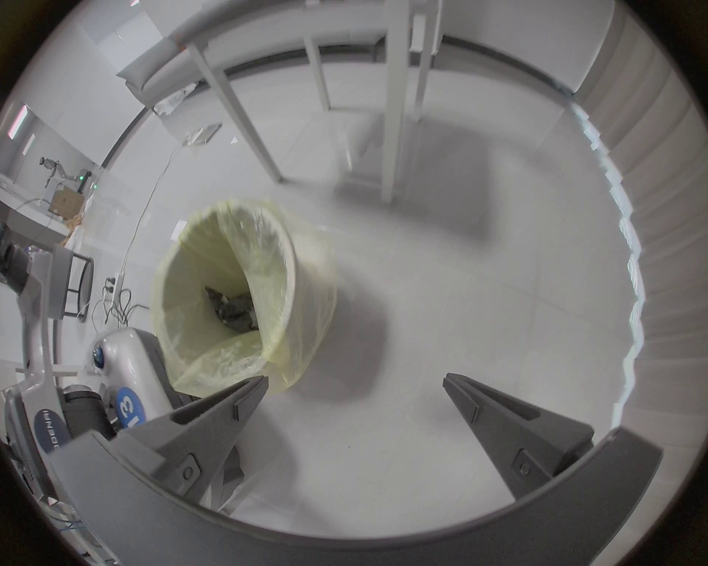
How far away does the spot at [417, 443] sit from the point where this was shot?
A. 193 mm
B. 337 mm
B.

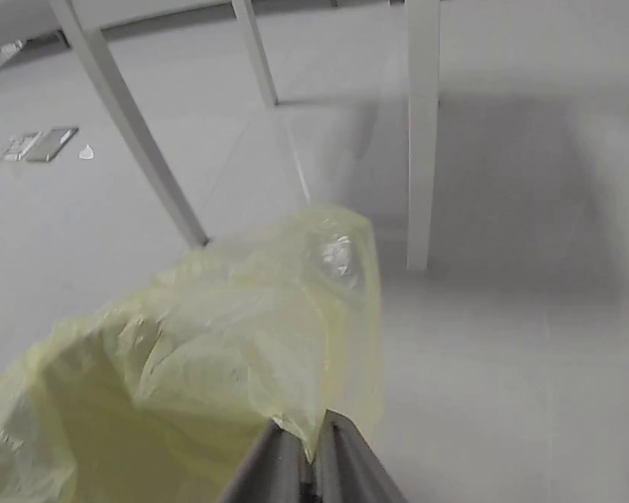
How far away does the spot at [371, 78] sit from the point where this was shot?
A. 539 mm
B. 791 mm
B.

